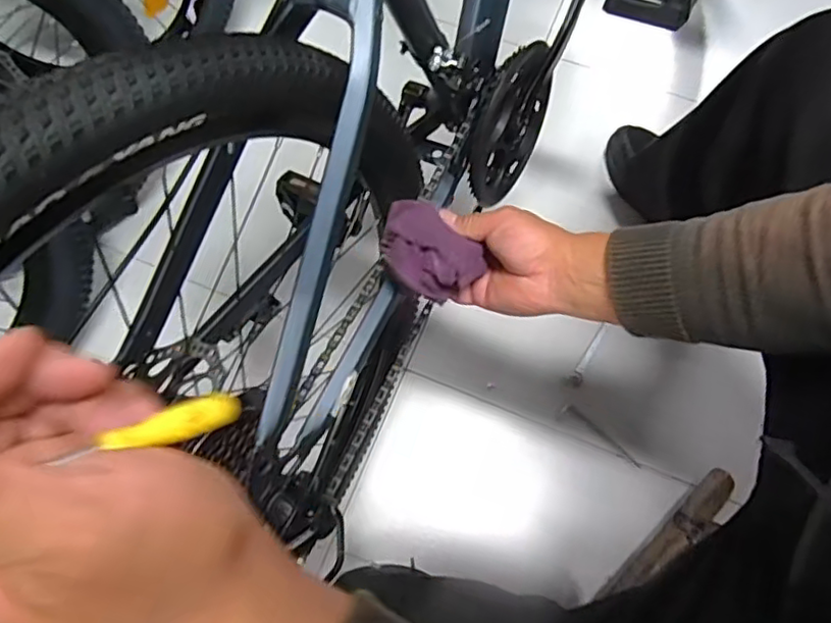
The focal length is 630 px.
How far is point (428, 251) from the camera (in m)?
0.519
